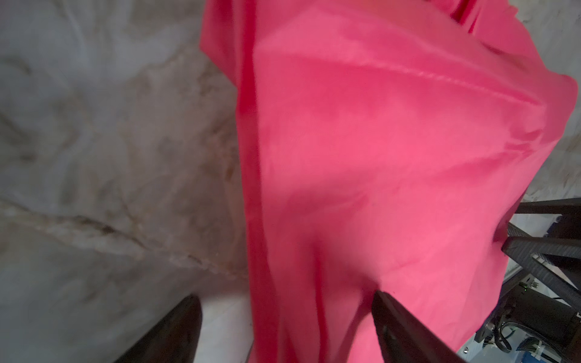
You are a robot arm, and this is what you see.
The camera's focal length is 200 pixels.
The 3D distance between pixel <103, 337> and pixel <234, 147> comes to 86 mm.
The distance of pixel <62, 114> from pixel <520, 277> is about 544 mm.
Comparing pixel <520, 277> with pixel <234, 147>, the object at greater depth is pixel <520, 277>.
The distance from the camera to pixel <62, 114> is 60 mm.
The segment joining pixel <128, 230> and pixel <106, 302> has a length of 28 mm.
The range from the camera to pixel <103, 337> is 79 mm.
